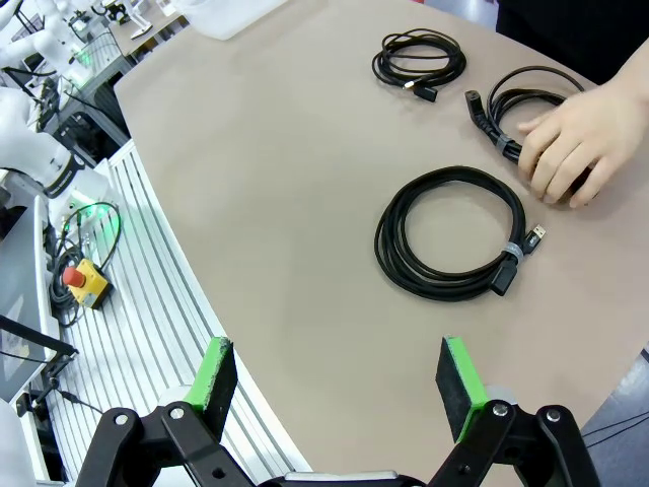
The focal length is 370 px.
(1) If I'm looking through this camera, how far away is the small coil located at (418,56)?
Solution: 505 millimetres
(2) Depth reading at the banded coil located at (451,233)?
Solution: 365 millimetres
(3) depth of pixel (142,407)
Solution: 548 millimetres
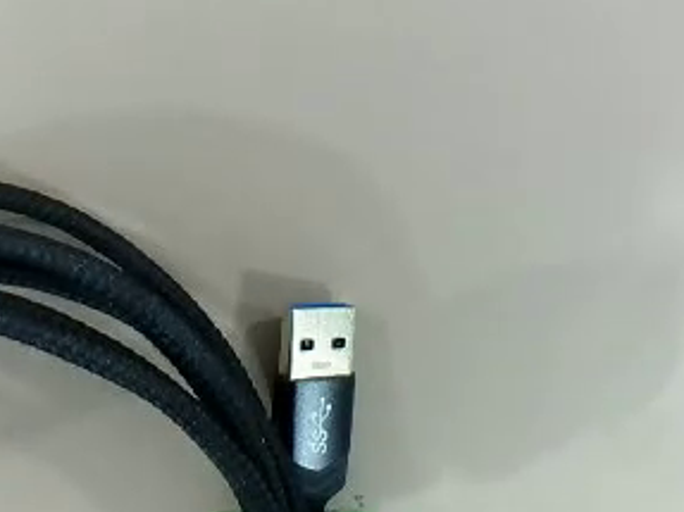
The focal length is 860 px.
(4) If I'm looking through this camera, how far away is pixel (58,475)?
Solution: 149 millimetres
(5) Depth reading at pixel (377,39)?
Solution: 140 millimetres
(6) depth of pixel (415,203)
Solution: 147 millimetres
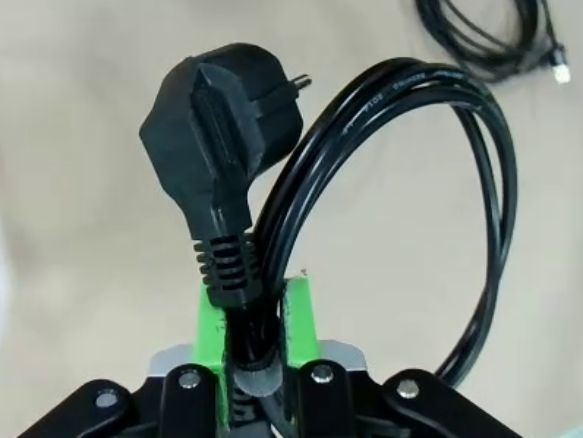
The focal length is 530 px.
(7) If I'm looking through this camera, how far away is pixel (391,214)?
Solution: 430 millimetres
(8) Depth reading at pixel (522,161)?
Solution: 456 millimetres
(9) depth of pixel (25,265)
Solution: 369 millimetres
